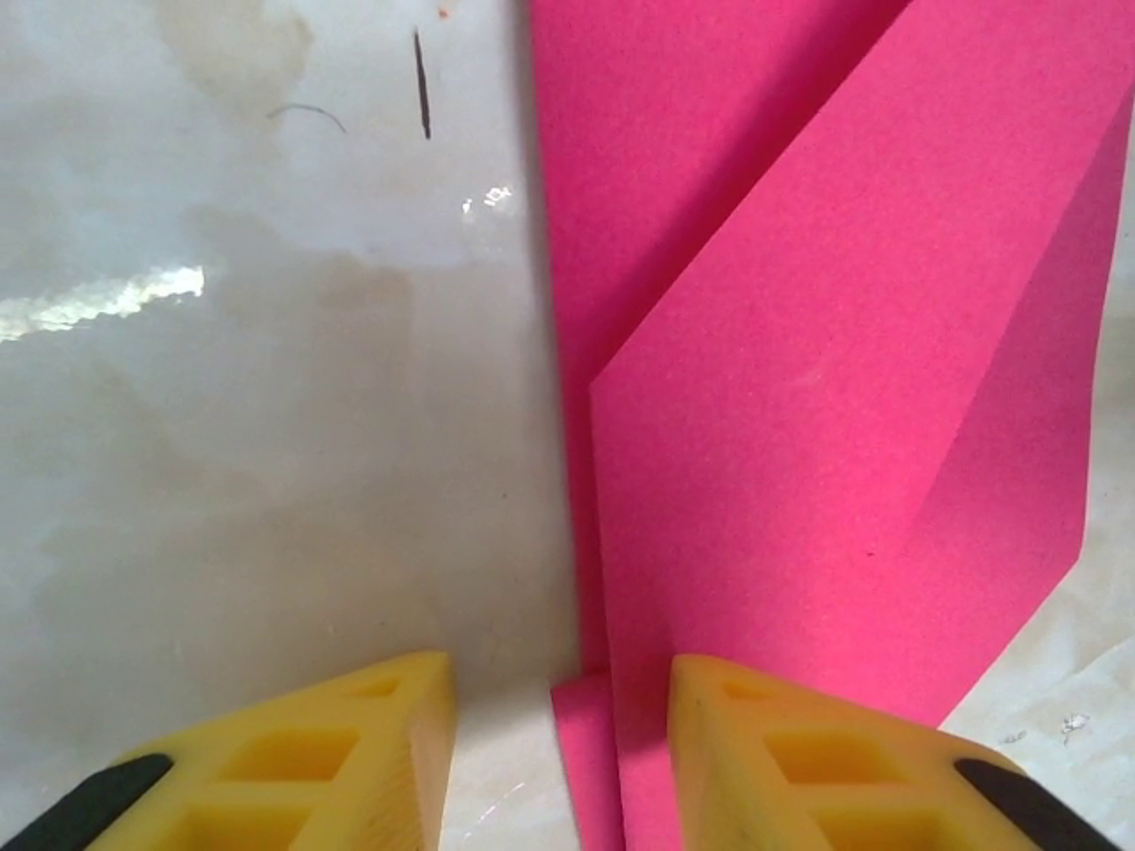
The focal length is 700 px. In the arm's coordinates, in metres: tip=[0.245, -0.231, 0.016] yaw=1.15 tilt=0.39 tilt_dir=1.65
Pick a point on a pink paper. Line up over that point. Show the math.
Pink paper: at (782, 408)
Going straight down, the gripper lands at: (549, 666)
Offset right in the picture: about 0.028 m
Offset up in the picture: about 0.037 m
Picture right, in the arm's axes = (cos(yaw), sin(yaw)) = (cos(1.15), sin(1.15)) = (0.408, 0.913)
Picture up, in the arm's axes = (-sin(yaw), cos(yaw)) = (-0.913, 0.408)
Move = offset right * picture right + offset up * picture up = 0.028 * (0.408, 0.913) + 0.037 * (-0.913, 0.408) = (-0.022, 0.041) m
Goal = tip + move = (0.245, -0.231) + (-0.022, 0.041) = (0.223, -0.190) m
Distance to move = sqrt((-0.022)^2 + 0.041^2) = 0.047 m
Lined up before moving (within 0.02 m)? 0.047 >= 0.02, so no
